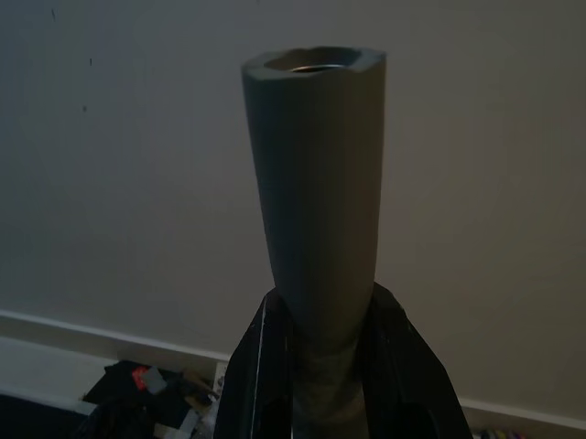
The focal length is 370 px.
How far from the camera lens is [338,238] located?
0.223 ft

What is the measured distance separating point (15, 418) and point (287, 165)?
3.414 ft

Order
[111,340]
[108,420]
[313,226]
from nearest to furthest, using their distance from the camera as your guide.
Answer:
[313,226] → [108,420] → [111,340]

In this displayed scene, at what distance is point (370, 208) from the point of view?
70 mm

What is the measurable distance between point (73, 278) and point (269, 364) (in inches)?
36.97

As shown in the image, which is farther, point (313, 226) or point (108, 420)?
point (108, 420)

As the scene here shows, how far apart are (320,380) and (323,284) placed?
0.091ft

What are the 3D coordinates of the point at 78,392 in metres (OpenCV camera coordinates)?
(-0.486, 0.407, 0.843)

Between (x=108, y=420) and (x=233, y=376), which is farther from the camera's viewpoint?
(x=108, y=420)

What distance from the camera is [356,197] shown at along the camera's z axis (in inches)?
2.59

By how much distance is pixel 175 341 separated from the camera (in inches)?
34.21

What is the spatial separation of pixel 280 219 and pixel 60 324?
1.063 meters

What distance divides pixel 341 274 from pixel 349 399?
38mm

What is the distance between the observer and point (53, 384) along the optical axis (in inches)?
33.83

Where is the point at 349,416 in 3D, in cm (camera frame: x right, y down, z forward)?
(1.4, 5.1, 9.2)

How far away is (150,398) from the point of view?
0.830 m

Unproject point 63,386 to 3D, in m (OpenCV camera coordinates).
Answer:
(-0.527, 0.398, 0.856)

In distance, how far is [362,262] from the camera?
2.91 inches

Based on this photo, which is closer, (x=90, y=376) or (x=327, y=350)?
(x=327, y=350)

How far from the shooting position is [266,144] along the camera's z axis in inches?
2.44

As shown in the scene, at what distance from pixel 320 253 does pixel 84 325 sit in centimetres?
102.1

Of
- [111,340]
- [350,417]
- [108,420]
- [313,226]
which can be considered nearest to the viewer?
[313,226]

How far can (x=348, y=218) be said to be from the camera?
0.219 feet
